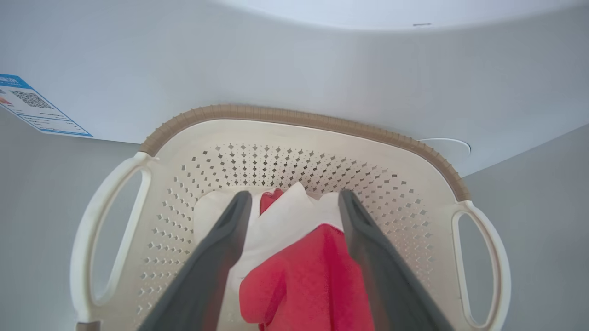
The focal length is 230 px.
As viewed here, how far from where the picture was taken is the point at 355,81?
0.188 meters

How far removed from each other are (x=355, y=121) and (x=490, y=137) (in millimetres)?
139

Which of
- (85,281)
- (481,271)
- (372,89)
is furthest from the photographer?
(481,271)

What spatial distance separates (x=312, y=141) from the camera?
244 mm

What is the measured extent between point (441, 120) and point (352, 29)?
0.431ft

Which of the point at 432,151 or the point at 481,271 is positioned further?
the point at 481,271

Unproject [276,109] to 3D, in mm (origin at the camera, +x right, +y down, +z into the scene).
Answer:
(-19, -67, 228)

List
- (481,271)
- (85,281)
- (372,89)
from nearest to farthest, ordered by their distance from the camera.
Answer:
(85,281) < (372,89) < (481,271)

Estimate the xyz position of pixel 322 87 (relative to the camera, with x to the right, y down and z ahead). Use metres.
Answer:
(0.025, -0.079, 0.200)

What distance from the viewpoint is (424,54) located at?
153 millimetres

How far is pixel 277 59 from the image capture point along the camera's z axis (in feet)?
0.592

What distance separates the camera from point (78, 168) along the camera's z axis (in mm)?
257

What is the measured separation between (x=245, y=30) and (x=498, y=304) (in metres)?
0.267

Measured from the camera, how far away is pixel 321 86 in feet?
0.654

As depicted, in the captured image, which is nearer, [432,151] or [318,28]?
[318,28]

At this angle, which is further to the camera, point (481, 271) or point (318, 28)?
point (481, 271)

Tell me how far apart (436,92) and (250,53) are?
0.155 metres

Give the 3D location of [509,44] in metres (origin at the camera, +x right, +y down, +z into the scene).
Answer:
(0.136, -0.083, 0.135)

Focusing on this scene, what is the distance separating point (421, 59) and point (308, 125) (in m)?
0.108

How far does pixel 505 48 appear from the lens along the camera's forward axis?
0.138m

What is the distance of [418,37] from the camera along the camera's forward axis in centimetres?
14.3

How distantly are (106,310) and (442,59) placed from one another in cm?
28.4

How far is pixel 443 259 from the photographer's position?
0.204m
